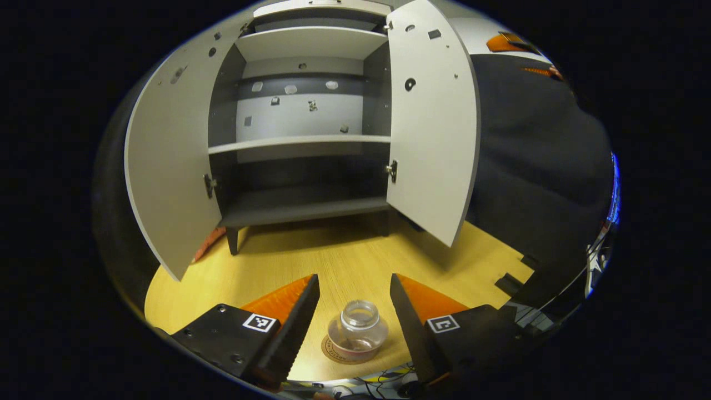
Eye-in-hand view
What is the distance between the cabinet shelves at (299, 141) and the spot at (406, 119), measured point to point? Looks like 9.2 in.
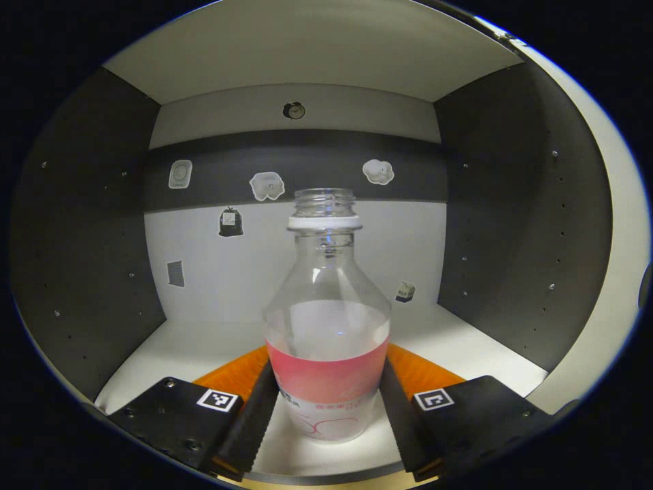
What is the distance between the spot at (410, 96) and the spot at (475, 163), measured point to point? Looks like 7.2 in.
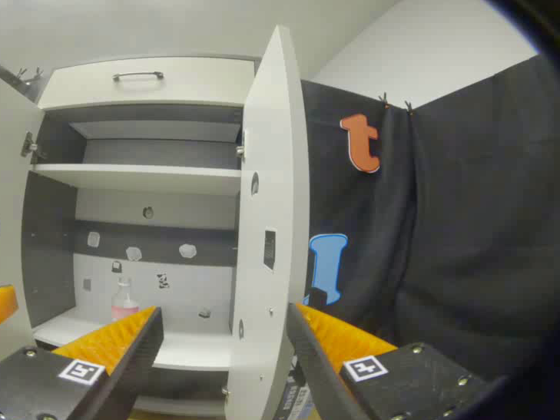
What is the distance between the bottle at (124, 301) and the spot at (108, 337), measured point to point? Looks like 16.3 in.
